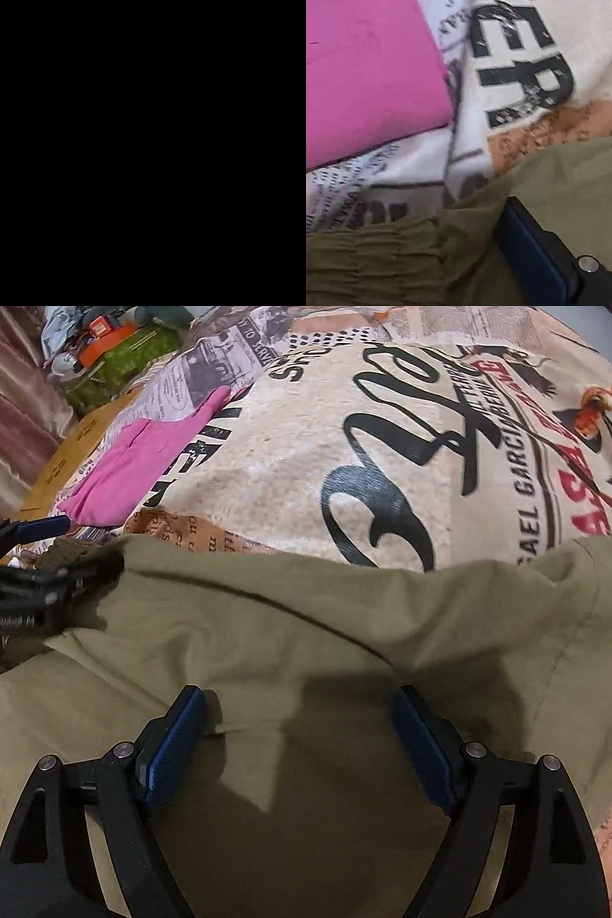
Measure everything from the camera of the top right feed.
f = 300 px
farther from viewpoint point (431,241) vs point (428,203): Point (428,203).
camera range to point (360,218): 5 inches.
distance from camera to point (457,32): 6 inches.
